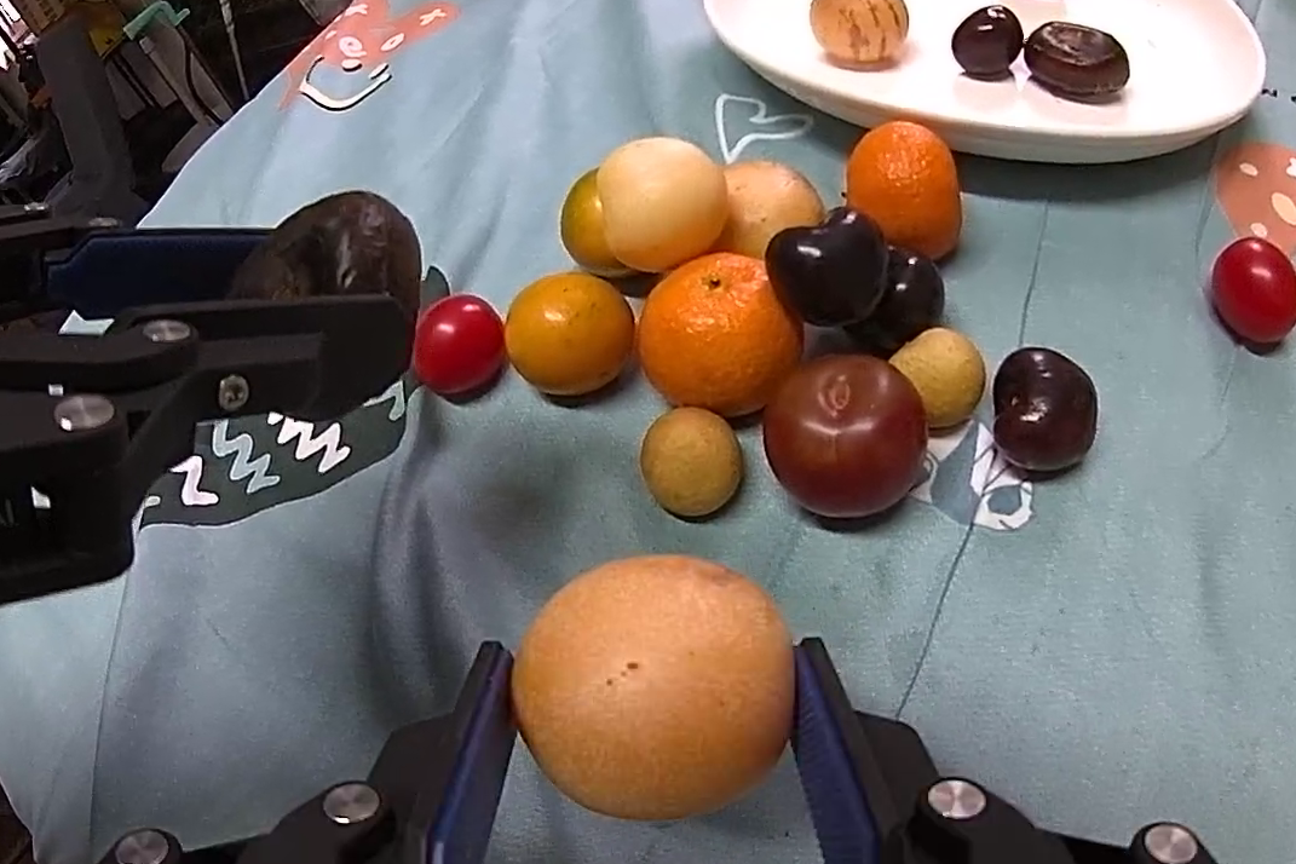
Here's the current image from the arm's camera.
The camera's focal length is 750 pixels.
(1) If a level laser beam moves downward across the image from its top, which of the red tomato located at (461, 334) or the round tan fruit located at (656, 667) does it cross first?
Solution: the red tomato
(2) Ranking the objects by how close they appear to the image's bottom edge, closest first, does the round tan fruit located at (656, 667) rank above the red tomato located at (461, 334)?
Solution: yes
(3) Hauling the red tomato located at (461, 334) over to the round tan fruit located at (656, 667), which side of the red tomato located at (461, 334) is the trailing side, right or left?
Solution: left
